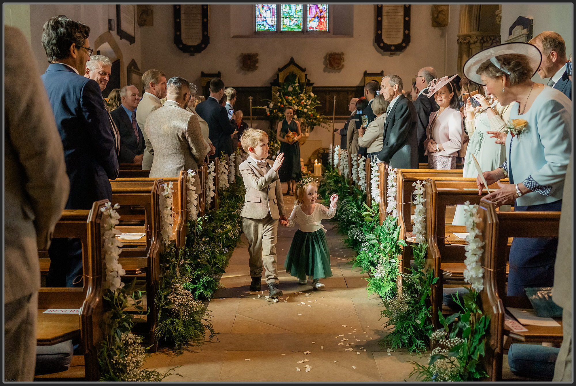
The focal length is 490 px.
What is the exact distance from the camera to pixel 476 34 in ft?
40.4

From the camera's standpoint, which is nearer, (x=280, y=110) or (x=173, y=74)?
(x=280, y=110)

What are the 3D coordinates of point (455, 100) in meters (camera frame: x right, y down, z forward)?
(1.74, -0.96, 5.05)

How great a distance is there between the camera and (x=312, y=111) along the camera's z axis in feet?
36.0

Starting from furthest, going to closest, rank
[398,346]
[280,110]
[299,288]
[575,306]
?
1. [280,110]
2. [299,288]
3. [398,346]
4. [575,306]

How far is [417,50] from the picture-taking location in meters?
14.4

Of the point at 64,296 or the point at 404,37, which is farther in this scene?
the point at 404,37

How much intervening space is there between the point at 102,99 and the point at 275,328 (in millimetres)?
1923

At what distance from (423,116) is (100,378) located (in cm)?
469

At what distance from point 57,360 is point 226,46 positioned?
13204 mm

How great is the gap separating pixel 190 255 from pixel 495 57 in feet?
8.72

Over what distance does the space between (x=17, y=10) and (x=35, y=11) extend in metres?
0.57

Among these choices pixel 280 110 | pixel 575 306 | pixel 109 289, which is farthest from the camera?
pixel 280 110

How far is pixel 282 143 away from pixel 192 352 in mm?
6902

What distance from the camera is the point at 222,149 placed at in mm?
7574

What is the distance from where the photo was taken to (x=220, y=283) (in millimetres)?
4410

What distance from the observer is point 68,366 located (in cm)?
255

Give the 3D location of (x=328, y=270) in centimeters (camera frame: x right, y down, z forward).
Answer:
(36, 70, 436)

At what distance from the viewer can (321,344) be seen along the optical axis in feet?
10.4

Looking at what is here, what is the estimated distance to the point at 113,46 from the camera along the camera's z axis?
11031mm

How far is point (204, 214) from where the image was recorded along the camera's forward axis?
512 cm

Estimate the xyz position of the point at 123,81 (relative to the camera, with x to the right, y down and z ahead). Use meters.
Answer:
(-4.09, -2.79, 12.12)

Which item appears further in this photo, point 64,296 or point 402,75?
point 402,75
